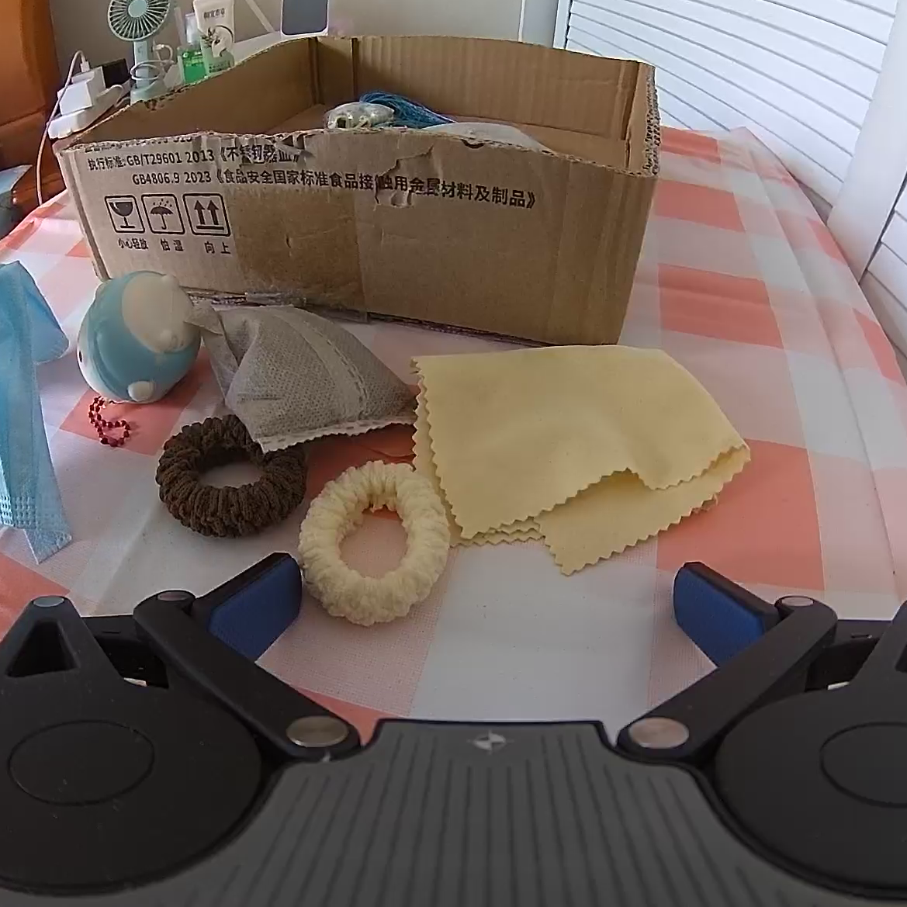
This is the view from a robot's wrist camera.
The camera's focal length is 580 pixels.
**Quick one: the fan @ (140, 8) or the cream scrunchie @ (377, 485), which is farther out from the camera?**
fan

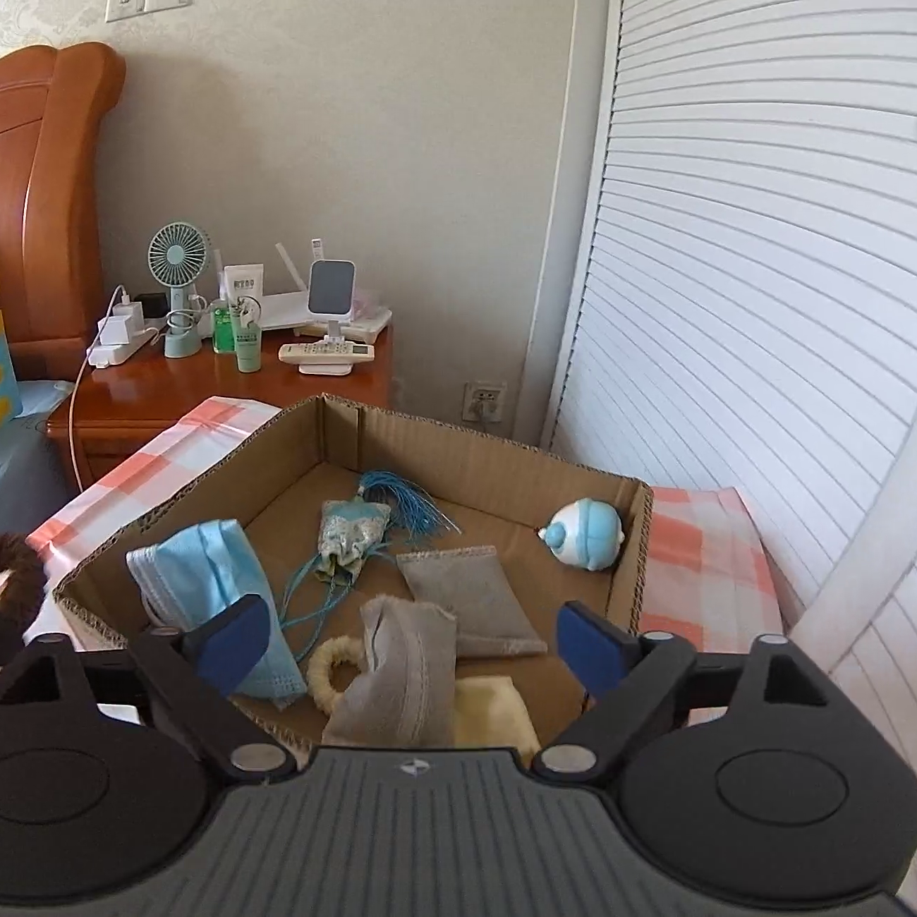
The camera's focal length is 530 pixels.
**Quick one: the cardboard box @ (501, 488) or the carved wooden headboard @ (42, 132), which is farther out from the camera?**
carved wooden headboard

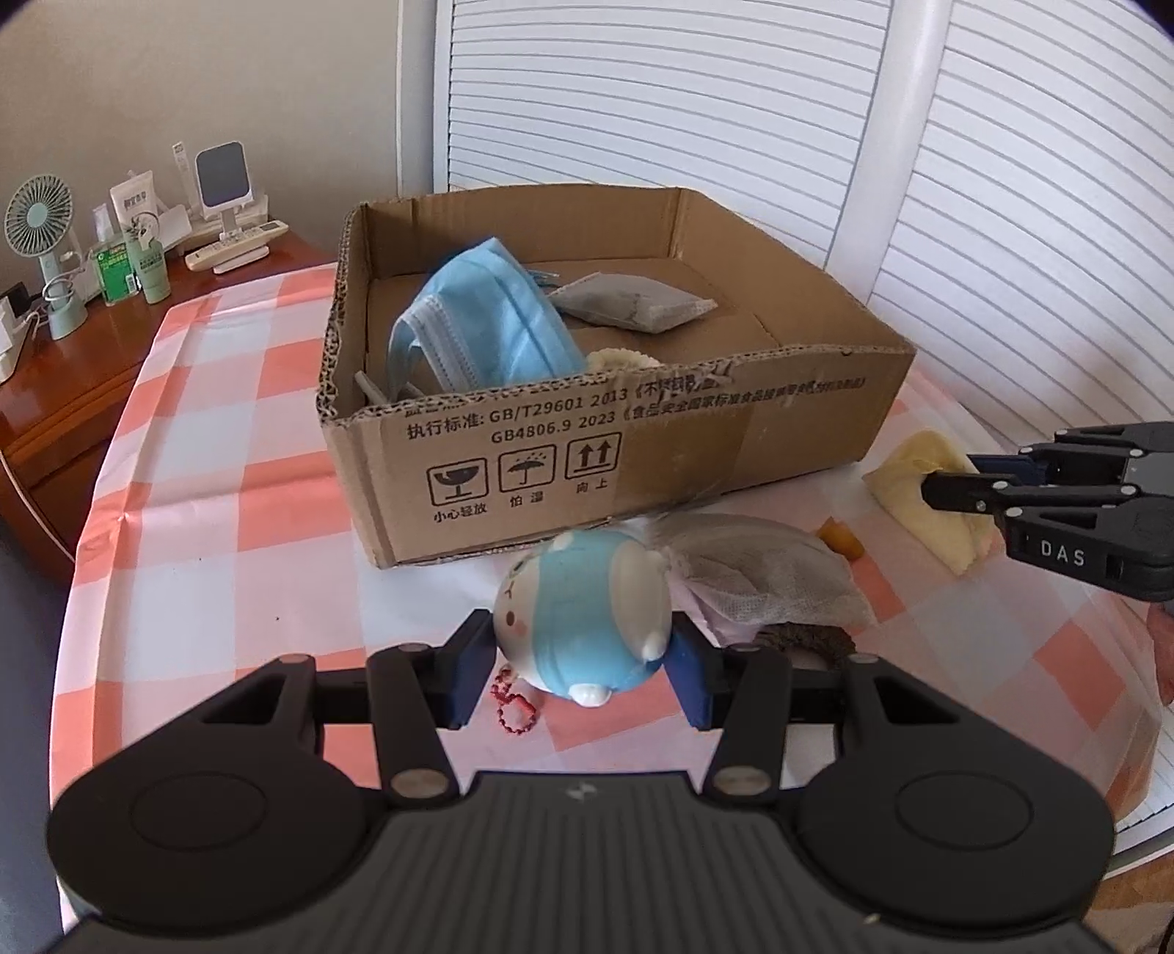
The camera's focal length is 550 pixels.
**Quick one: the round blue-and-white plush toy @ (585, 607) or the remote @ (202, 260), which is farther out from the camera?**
remote

